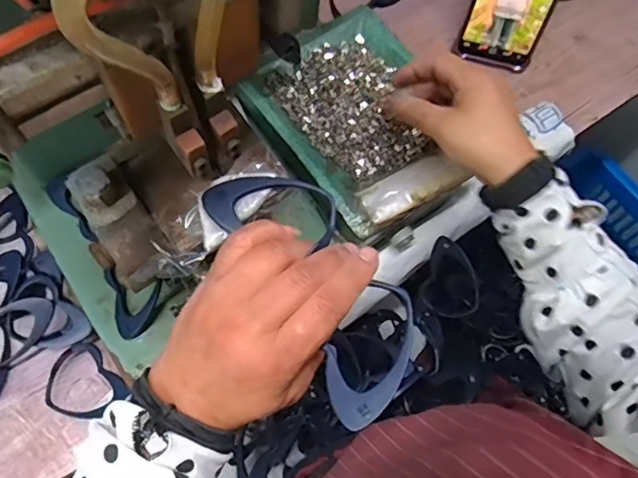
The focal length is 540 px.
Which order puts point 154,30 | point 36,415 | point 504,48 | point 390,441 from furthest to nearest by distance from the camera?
point 504,48, point 36,415, point 390,441, point 154,30

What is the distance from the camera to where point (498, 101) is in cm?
38.5

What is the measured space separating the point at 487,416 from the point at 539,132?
13.27 inches

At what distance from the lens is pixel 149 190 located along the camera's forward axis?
31.3 centimetres

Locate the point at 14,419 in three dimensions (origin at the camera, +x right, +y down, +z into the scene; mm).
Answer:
(-248, 147, 425)

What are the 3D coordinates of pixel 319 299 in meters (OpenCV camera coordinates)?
(0.000, 0.029, 0.257)

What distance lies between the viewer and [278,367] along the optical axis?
0.840 ft

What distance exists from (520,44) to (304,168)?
0.951ft

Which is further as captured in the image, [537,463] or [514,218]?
[514,218]

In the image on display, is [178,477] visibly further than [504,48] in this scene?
No

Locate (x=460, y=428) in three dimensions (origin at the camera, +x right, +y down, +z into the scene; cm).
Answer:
(8.8, 11.9, 34.3)

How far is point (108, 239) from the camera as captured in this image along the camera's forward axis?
0.294 m

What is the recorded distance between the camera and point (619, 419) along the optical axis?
0.376m

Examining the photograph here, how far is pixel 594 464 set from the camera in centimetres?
27.1

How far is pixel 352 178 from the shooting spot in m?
0.459

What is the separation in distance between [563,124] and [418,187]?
0.215 m

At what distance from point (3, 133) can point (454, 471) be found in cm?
28.0

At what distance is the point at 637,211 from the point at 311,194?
2.453 ft

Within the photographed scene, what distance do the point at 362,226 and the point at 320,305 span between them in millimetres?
183

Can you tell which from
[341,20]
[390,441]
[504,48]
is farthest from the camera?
[504,48]

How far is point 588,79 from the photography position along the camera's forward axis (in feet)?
1.941

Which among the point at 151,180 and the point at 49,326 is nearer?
the point at 151,180

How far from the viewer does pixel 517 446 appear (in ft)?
0.981
